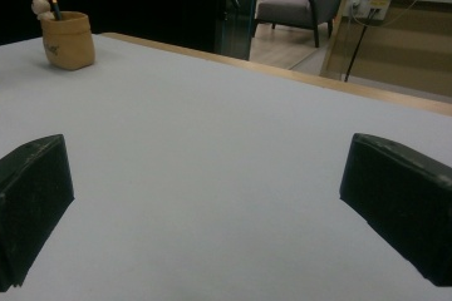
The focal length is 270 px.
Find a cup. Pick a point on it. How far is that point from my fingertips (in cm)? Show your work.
Where the fingertips would meet: pixel (208, 166), depth ≈ 11.2 cm
Cup: pixel (68, 40), depth ≈ 42.3 cm
Forward = object depth - fingertip depth = 42.3 - 11.2 = 31.1 cm
Right of the fingertips ≈ -19.3 cm
Down from the fingertips ≈ -17.8 cm
Distance = √(forward² + right² + down²) = √(31.1² + (-19.3)² + (-17.8)²) = 40.7 cm
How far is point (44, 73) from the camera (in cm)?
44.3
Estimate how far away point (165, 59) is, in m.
0.501
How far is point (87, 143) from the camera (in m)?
0.281
